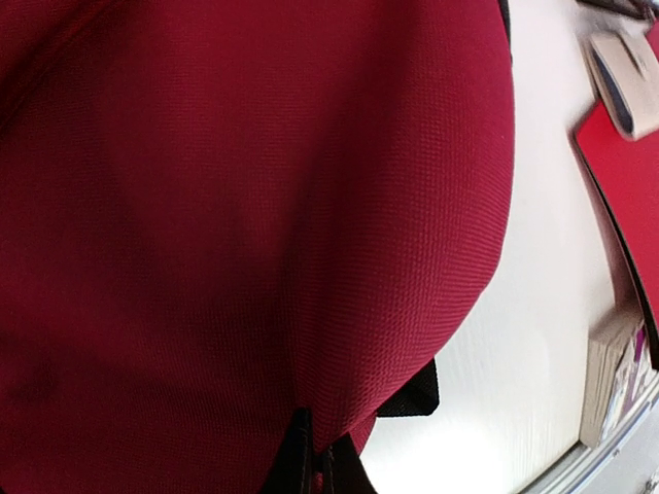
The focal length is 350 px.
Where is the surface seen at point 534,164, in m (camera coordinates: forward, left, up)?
(0.170, -0.121, 0.043)

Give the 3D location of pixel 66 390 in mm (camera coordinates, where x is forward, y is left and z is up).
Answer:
(97, 94, -55)

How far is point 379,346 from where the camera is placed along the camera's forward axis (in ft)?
0.226

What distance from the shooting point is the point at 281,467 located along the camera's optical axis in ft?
0.204

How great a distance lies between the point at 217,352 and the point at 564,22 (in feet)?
0.916

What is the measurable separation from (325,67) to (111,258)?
9.3 cm

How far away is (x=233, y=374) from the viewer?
0.342 ft

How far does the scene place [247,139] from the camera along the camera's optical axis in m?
0.106

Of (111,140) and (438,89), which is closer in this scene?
(438,89)

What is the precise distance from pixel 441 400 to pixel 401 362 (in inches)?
5.27

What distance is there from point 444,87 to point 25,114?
136 mm

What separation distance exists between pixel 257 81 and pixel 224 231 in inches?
1.94

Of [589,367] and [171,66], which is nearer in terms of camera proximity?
[171,66]

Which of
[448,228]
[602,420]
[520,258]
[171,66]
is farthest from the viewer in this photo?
[602,420]

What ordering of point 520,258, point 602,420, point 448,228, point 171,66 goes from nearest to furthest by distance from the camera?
point 448,228 → point 171,66 → point 520,258 → point 602,420

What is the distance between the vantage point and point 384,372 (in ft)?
0.224

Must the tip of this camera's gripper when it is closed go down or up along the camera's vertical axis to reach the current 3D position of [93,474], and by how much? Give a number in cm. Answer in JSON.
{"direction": "down", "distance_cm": 3.5}

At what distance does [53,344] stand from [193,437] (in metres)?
0.061

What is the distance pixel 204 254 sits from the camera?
0.107m

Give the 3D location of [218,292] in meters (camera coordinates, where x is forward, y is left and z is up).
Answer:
(0.107, 0.032, -0.016)

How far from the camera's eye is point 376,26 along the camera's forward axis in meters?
0.094

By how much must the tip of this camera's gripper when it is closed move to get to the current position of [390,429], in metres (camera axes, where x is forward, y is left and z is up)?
(0.075, -0.038, -0.050)

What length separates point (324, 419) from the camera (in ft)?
0.234

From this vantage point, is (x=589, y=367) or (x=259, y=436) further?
(x=589, y=367)

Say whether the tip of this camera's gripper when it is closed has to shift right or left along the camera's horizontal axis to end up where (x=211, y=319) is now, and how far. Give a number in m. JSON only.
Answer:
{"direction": "left", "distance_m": 0.035}

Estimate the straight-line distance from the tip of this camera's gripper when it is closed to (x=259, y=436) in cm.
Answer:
2.4

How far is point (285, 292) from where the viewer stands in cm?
10.3
